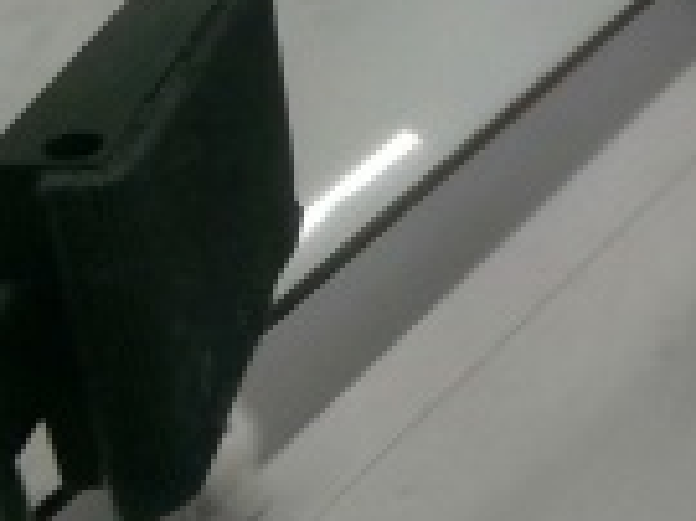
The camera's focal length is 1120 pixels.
what depth is pixel (311, 250) at
1: 38 cm
2: 20 cm
Answer: 2: 20 cm
For this image, determine the depth of pixel (270, 404).
1: 79 cm
2: 42 cm
3: 148 cm
4: 22 cm
Answer: 4: 22 cm
In this image, which is closer: pixel (518, 100) or pixel (162, 12)?
1: pixel (518, 100)
2: pixel (162, 12)
Answer: 2: pixel (162, 12)
Estimate the distance from the camera to pixel (337, 343).
1: 23 cm
2: 50 cm
Answer: 1: 23 cm
Pixel (549, 415): more than 40 cm from the lens or not?
1: Yes
2: No
Answer: 2: No
Is it more than 40 cm from the camera to pixel (440, 399)?
1: Yes
2: No
Answer: 2: No
Estimate the real-world distance between pixel (270, 404) and pixel (518, 100).
1: 4 cm
2: 8 cm
3: 2 cm
4: 1 cm
Answer: 2: 8 cm
Between pixel (311, 250) and pixel (549, 415), what's the distance?
1: 8 cm
2: 6 cm
Answer: 2: 6 cm
